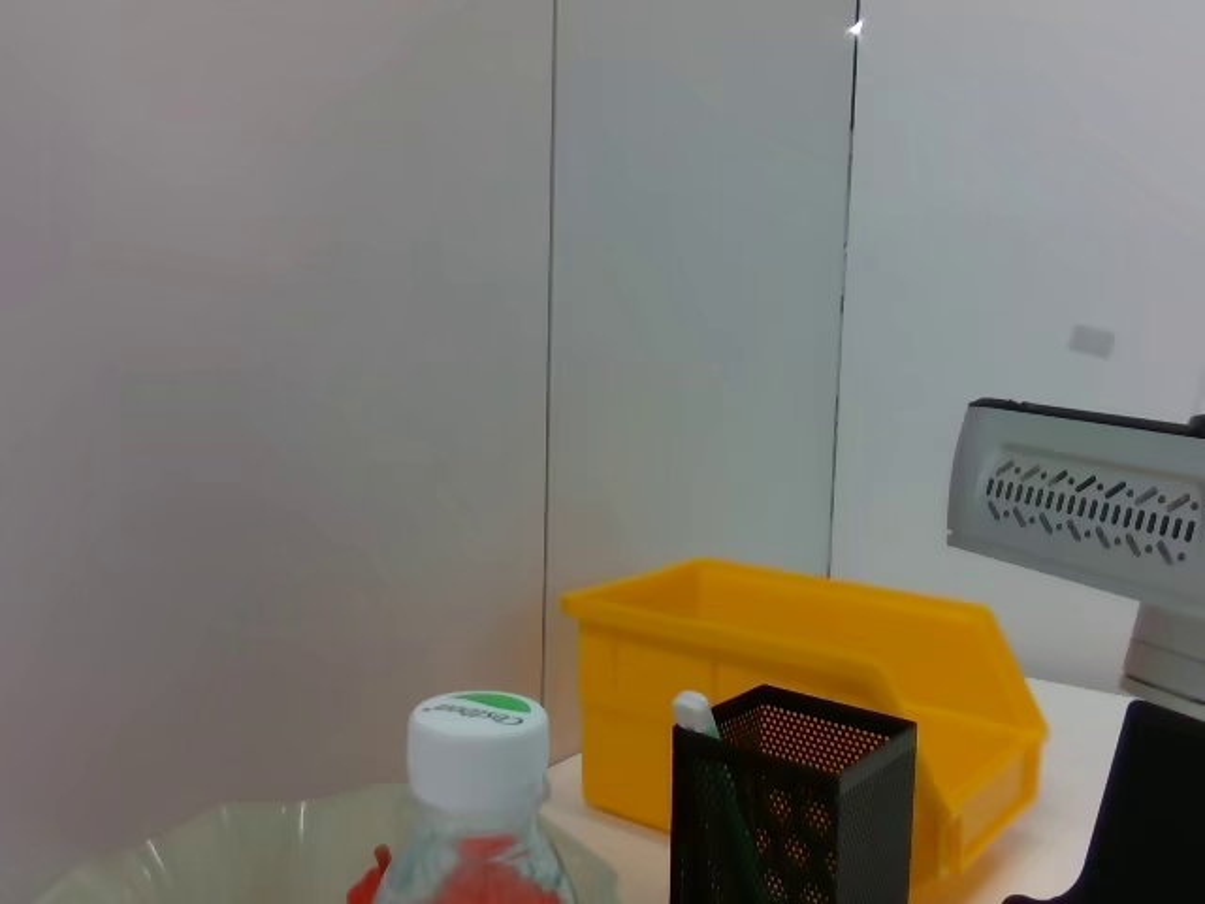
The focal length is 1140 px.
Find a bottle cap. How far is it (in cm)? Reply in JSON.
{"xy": [479, 742], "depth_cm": 24.1}
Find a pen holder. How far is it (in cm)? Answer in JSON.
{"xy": [793, 808], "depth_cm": 41.9}
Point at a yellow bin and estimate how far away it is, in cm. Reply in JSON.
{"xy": [722, 629], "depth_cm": 55.2}
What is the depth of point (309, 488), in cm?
51.5
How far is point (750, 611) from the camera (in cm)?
68.8
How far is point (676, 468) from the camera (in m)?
0.78
